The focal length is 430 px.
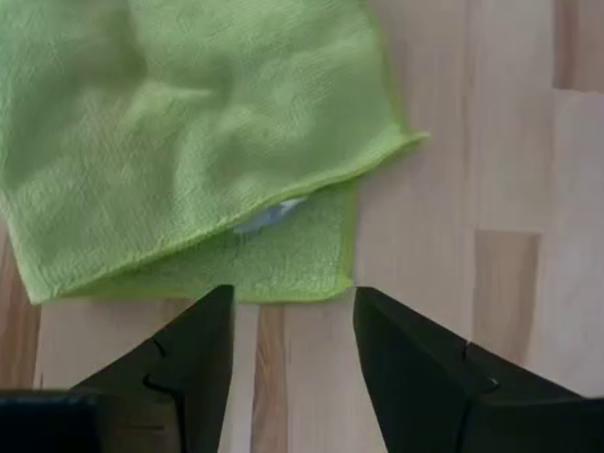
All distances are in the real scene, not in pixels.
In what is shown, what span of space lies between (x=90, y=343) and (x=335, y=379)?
0.10 m

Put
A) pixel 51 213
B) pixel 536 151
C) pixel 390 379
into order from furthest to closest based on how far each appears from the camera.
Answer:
pixel 536 151, pixel 51 213, pixel 390 379

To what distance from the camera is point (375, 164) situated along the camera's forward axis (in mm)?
191

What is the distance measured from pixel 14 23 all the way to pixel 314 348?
0.18m

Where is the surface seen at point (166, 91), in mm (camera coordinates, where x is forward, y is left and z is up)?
(177, 57, 57)

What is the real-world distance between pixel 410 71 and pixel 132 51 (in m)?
0.12

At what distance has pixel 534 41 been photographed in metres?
0.21

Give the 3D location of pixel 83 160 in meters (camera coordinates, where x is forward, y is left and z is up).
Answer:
(0.163, 0.086, 0.026)

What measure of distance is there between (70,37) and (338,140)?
0.12 meters

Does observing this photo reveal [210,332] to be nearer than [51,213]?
Yes

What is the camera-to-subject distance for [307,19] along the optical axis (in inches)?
7.58

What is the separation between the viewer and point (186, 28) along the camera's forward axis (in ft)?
0.59

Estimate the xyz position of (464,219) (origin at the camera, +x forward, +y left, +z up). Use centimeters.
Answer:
(19.9, -7.2, 0.3)

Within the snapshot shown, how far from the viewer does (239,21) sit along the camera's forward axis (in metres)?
0.18

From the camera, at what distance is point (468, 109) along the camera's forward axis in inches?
8.04

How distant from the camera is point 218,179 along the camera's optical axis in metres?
0.18

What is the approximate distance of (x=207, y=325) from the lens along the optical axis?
0.08 metres

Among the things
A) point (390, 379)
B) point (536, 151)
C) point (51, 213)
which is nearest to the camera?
point (390, 379)

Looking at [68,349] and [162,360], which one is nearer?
[162,360]

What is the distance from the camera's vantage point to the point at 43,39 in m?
0.16

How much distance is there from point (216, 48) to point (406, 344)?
0.502ft

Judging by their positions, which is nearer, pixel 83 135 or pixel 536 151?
pixel 83 135

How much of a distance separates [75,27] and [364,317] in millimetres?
160
